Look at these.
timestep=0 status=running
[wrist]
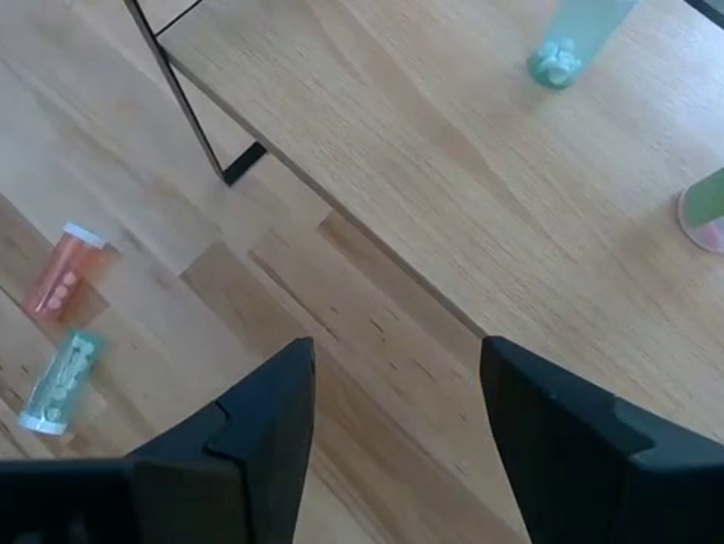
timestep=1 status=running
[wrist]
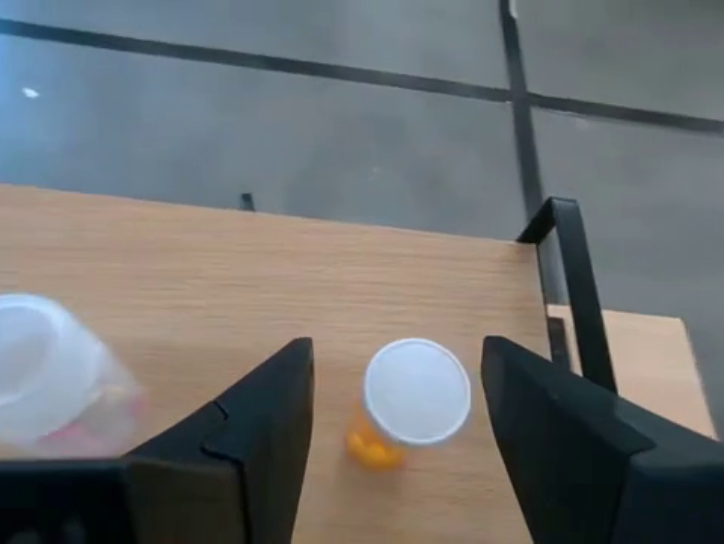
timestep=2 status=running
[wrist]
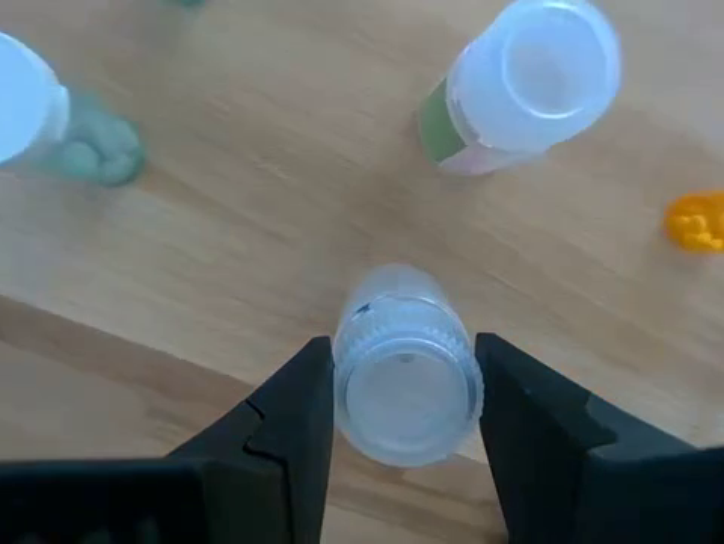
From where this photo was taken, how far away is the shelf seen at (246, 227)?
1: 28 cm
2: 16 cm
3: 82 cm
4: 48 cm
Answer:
2
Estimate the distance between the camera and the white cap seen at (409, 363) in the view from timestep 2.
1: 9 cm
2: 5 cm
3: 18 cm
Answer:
1
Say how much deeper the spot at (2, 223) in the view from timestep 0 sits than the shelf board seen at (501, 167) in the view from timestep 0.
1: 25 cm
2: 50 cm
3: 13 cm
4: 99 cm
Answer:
3
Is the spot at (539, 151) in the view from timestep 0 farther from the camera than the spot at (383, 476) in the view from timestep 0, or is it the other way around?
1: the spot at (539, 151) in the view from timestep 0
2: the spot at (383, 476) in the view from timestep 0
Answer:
2
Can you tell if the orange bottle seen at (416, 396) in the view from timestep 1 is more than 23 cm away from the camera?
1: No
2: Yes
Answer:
1
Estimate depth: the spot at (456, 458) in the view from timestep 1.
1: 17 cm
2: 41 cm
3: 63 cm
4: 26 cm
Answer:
1
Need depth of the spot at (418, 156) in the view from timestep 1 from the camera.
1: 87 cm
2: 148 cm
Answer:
2
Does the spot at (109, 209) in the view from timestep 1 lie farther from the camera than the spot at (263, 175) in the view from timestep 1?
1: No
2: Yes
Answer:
1
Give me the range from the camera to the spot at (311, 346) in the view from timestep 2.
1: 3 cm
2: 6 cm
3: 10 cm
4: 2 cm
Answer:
3
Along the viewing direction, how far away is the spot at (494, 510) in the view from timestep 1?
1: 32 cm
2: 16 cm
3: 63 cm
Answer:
2
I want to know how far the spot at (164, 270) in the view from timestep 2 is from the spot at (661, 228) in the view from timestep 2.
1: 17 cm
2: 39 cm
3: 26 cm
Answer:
1
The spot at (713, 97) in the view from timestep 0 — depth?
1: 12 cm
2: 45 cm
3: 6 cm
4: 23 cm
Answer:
4
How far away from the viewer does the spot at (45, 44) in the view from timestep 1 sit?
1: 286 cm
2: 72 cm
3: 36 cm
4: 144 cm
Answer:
4
